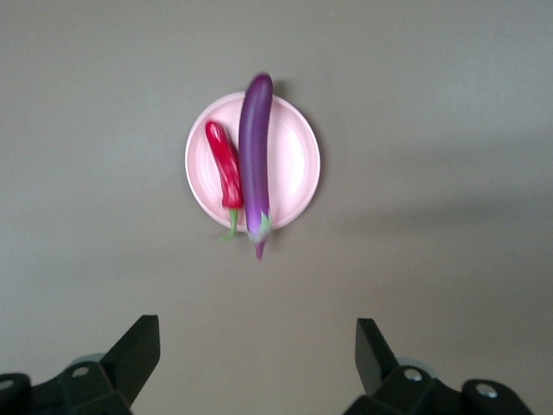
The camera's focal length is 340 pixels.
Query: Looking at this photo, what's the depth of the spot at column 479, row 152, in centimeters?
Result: 46.7 cm.
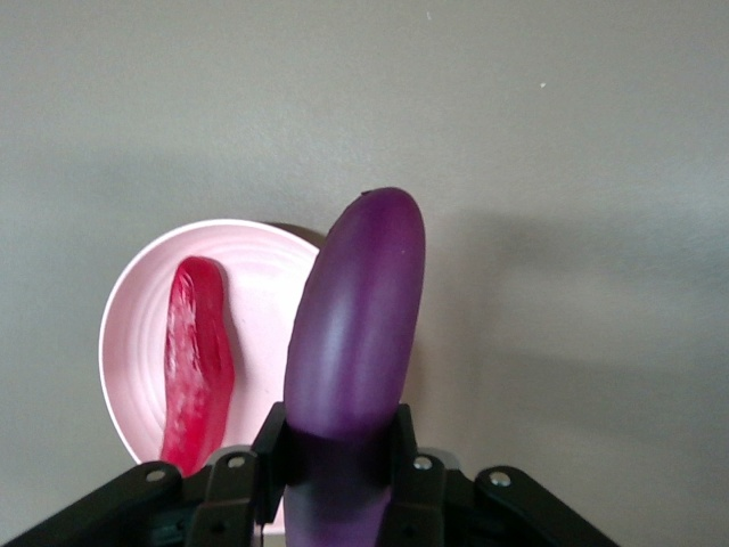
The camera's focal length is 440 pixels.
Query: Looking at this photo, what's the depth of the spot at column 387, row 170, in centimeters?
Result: 25.2 cm.
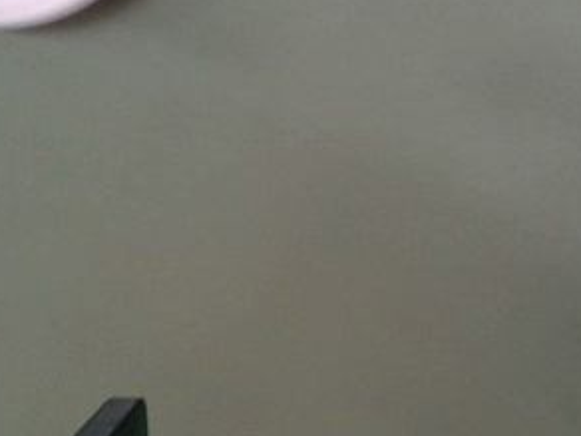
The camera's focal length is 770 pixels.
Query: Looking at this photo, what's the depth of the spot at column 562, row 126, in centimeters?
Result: 39.1 cm.
